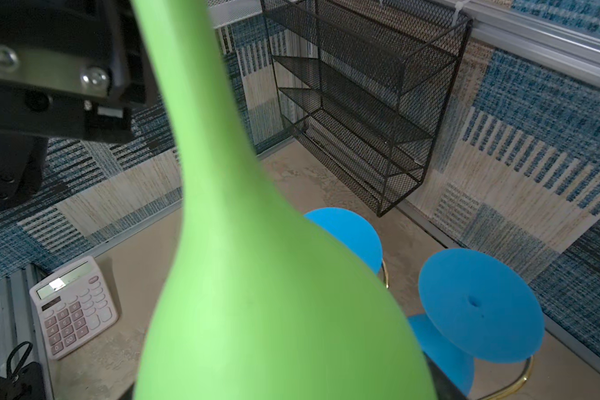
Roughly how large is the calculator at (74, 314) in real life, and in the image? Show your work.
True size ≈ 15.1 cm
Edges: (56, 271), (86, 341)
Size in the image = √((86 - 56)² + (341 - 271)²) = 76 px
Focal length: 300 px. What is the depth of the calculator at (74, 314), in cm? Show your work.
Depth = focal length × true size / size in the image = 300 × 15.1 / 76 = 59.6 cm
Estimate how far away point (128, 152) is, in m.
0.654
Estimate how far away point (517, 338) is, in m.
0.185
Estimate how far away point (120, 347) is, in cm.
53.6
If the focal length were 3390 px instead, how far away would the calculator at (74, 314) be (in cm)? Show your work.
Depth = focal length × true size / size in the image = 3390 × 15.1 / 76 = 673.5 cm
